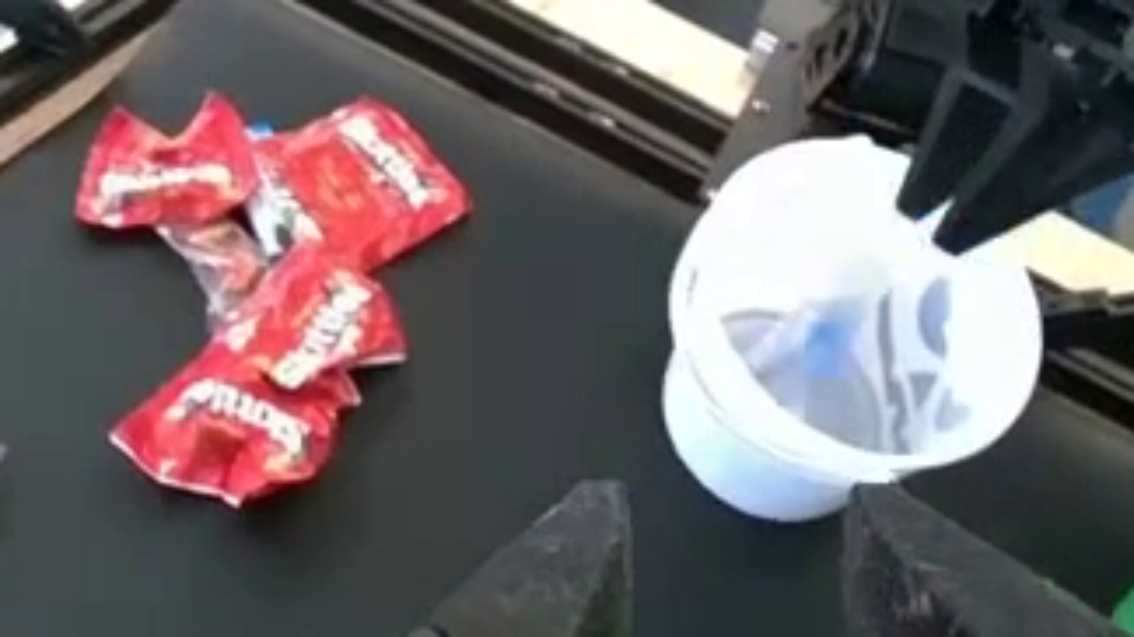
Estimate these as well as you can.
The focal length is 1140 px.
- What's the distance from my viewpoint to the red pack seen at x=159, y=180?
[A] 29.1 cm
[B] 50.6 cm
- B
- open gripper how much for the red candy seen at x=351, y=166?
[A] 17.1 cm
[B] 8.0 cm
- B
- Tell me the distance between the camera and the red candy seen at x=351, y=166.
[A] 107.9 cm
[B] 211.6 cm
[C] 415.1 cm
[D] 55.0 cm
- D
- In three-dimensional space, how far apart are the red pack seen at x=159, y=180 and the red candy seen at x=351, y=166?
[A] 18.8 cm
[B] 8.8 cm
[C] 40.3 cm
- B
